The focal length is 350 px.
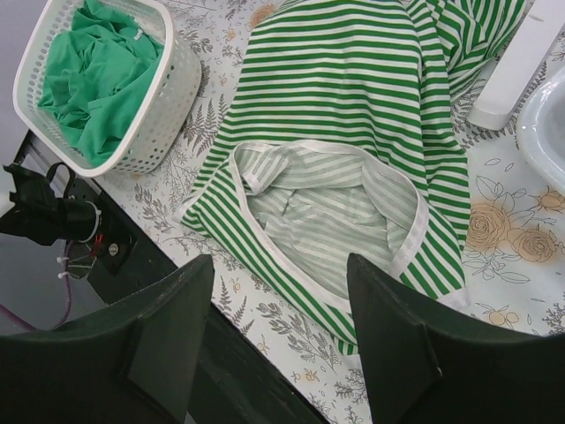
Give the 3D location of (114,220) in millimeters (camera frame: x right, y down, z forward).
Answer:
(-260, 7, 532)

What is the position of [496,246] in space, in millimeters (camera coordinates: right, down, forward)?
(182, 26, 292)

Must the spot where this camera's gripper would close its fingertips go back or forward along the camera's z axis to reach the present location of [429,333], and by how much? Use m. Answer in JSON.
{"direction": "back", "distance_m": 0.083}

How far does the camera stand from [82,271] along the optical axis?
0.56 meters

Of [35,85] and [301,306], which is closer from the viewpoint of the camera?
[301,306]

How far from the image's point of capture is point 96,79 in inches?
20.49

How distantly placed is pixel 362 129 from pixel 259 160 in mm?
110

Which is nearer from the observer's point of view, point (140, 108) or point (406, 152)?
point (406, 152)

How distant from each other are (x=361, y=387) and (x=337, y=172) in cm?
20.8

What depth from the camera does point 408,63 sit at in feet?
0.93

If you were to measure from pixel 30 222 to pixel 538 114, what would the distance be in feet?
1.76

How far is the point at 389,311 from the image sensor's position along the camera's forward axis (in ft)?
0.29

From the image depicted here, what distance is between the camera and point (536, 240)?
0.917 feet

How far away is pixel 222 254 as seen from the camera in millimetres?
427

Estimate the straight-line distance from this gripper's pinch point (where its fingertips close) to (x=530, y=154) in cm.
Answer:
16.5

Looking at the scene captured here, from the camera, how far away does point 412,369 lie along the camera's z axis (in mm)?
74

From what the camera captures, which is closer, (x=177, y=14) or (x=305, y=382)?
(x=305, y=382)

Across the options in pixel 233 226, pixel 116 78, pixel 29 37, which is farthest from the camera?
pixel 29 37

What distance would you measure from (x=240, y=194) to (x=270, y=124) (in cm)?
8.7

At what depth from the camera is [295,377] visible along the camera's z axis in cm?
36.0

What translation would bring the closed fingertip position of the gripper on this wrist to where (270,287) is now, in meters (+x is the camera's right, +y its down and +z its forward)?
(-0.011, 0.055, 0.212)

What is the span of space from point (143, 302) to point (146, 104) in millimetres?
367

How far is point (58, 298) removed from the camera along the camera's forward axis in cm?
57.8

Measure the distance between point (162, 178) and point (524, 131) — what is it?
43.1cm

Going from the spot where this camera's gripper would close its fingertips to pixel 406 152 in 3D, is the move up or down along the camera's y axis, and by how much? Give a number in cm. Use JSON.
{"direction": "up", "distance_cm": 7.4}

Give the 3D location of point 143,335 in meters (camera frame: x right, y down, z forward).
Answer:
(-0.030, 0.026, 0.075)

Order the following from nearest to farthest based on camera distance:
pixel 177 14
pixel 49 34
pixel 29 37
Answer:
pixel 177 14, pixel 49 34, pixel 29 37
